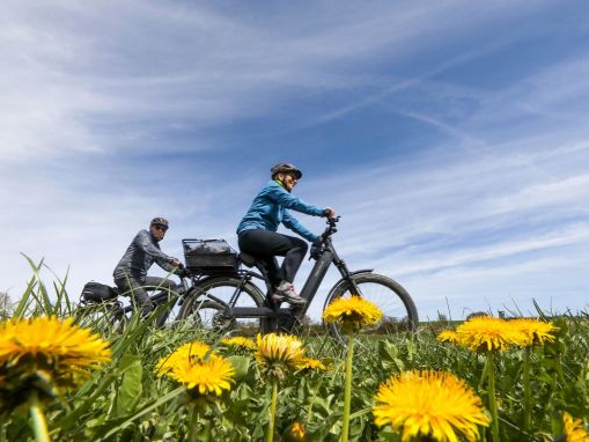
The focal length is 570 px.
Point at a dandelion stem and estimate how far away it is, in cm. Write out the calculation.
Position in the image: (527, 388)
Opposite edges: (527, 431), (528, 345)
Apparent size = √((528 - 527)² + (431 - 345)²) = 86 px
Physical size ≈ 6.0 cm
Distance from the camera = focal length · physical size / apparent size = 570 · 6.0 / 86 = 39.8 cm
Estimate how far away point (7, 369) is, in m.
0.302
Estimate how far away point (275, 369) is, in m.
0.385
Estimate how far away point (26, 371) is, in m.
0.300
